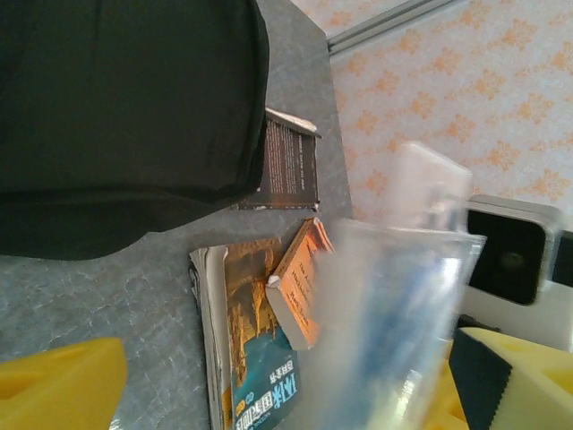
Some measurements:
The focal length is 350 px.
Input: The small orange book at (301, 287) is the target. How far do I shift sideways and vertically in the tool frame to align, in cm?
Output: right by 1.9; down by 21.8
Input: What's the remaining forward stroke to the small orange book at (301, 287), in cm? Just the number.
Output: 31.2
